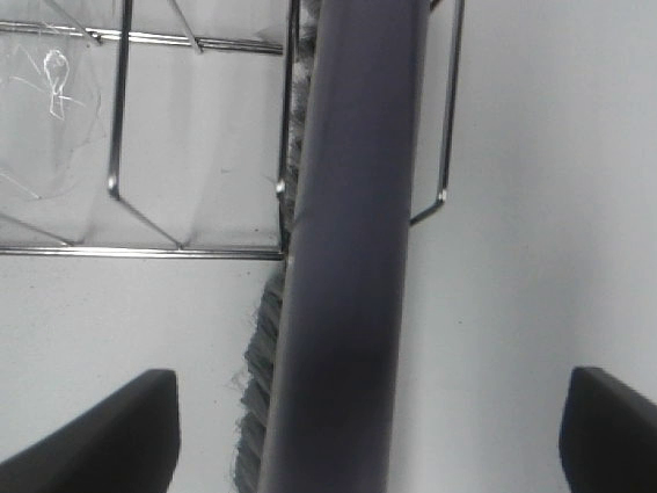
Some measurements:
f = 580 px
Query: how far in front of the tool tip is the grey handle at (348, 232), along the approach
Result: around 0.037 m
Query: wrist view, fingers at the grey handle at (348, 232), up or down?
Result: up
